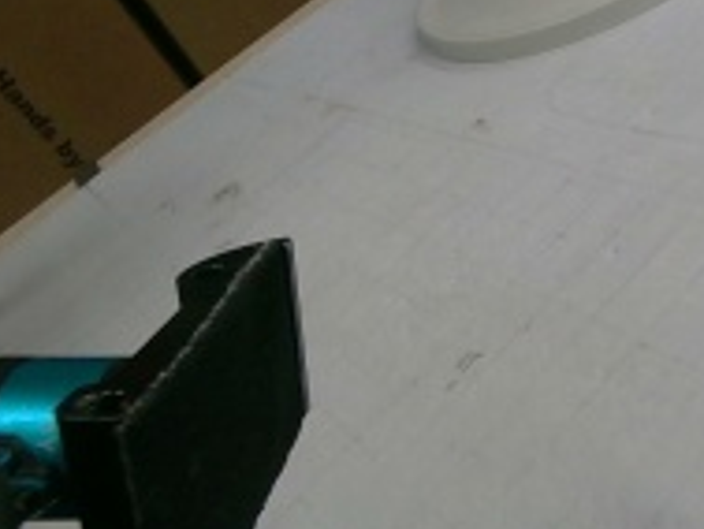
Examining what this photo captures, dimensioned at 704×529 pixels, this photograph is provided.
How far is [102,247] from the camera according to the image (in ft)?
1.611

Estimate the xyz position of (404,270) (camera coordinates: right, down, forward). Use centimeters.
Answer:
(2.1, 0.2, 30.6)

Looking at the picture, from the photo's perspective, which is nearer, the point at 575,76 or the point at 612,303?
the point at 612,303

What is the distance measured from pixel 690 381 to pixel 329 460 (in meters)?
0.112

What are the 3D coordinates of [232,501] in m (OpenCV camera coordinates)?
(-0.012, 0.024, 0.088)

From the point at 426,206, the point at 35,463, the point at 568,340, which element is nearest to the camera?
the point at 35,463

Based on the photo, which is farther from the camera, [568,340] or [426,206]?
[426,206]

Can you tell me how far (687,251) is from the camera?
0.753 ft

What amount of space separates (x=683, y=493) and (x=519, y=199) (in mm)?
147

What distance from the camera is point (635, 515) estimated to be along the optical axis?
0.585 ft

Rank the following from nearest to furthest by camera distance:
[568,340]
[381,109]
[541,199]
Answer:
1. [568,340]
2. [541,199]
3. [381,109]

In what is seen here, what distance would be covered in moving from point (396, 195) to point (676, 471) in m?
0.197

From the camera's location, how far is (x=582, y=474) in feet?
0.640

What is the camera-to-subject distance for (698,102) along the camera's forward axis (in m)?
0.280

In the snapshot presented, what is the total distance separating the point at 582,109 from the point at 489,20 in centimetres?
11.4

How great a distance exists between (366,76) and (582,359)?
0.296 meters

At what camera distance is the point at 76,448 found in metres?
0.072

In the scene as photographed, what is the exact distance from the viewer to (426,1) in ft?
1.606

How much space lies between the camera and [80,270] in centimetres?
48.3

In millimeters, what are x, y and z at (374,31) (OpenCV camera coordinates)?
(16, -150, 528)

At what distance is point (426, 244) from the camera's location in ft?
1.019

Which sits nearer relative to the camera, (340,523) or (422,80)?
(340,523)

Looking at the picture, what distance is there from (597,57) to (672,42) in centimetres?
3.6
